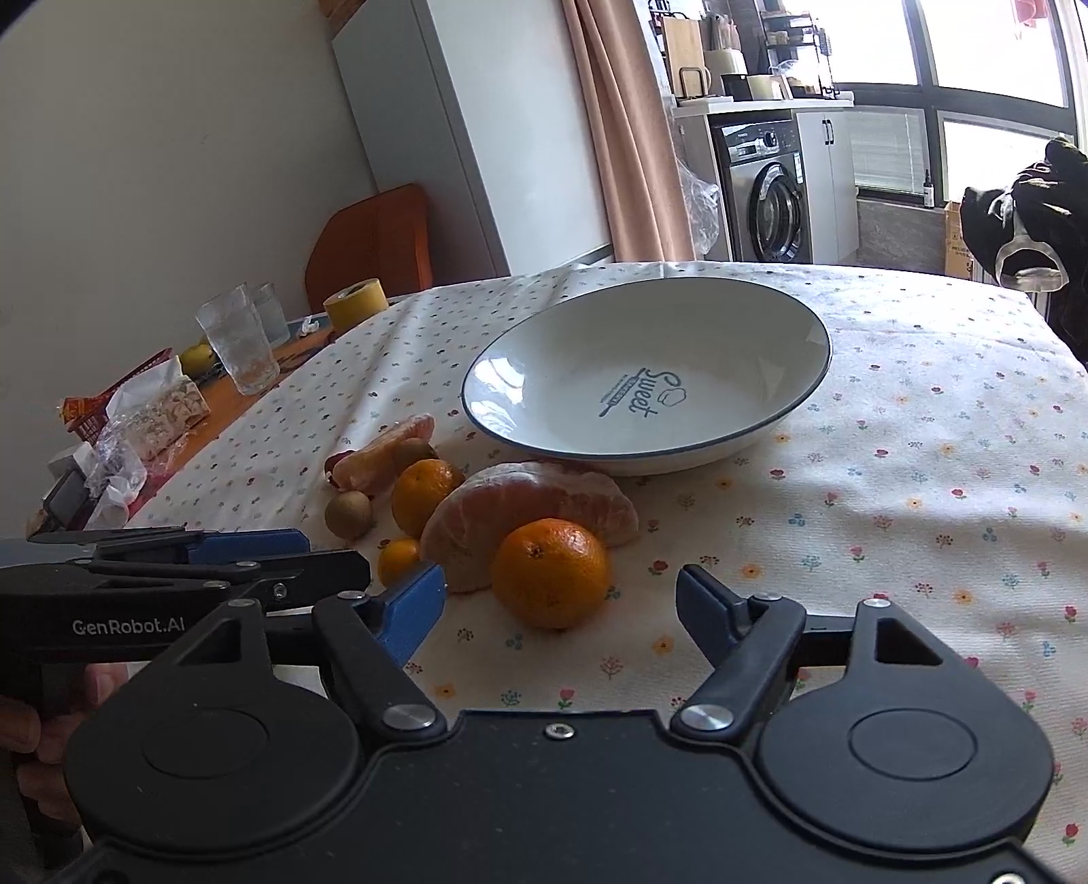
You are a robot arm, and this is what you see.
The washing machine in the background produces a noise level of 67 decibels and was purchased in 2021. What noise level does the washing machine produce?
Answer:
67 decibels
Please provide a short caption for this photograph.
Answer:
Assorted fruit lies beside a large bowl on a table covered with a floral cloth.
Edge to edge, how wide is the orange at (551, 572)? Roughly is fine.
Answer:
Around 4 cm.
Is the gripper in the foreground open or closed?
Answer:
The gripper in the foreground is open.
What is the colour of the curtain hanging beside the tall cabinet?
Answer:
Pinkish brown
